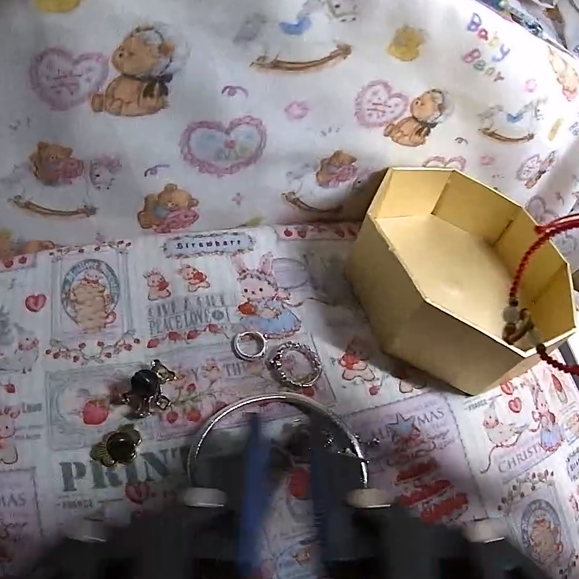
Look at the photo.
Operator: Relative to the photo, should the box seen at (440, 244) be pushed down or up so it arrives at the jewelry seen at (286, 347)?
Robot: down
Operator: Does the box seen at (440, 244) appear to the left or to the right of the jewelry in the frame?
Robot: right
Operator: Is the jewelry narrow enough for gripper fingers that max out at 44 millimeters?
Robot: yes
